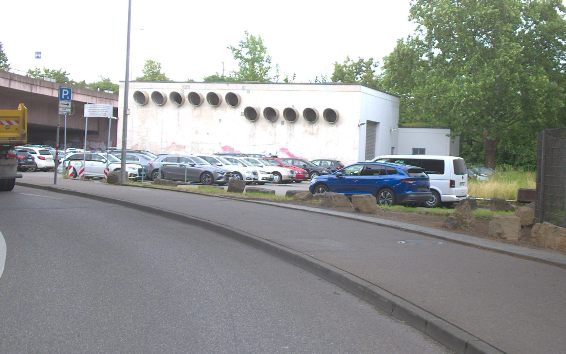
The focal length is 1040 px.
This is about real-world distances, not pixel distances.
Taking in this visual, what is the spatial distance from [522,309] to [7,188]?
25.2 meters

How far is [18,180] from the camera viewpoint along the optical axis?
105 feet

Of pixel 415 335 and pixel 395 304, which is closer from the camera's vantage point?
pixel 415 335

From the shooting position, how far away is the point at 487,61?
259 feet

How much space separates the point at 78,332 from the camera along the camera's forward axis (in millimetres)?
8672

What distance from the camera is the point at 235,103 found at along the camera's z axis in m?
76.9

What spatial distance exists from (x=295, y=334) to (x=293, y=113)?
66.9 metres

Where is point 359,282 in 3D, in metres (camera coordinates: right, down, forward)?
(0.82, 1.12, 11.11)

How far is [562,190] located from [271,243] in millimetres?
9363

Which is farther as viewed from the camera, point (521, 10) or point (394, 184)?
point (521, 10)

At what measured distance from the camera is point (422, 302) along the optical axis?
9.67m

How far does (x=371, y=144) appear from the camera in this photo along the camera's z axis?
2924 inches

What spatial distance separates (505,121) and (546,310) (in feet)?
234

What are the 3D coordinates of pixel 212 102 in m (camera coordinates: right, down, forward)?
(-5.26, -5.51, 77.33)

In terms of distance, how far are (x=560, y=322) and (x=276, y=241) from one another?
7.11m

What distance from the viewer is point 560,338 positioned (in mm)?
7837

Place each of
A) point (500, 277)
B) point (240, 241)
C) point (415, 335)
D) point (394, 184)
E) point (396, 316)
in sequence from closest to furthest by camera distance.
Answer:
point (415, 335) → point (396, 316) → point (500, 277) → point (240, 241) → point (394, 184)

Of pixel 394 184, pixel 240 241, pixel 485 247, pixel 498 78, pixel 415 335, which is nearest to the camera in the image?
pixel 415 335

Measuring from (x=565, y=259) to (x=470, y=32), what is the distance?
2641 inches

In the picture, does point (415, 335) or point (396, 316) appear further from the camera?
point (396, 316)

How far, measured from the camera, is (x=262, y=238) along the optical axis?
16121 mm

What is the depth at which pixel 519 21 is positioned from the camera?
78.5 meters

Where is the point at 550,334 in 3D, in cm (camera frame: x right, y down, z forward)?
(206, 120, 803)
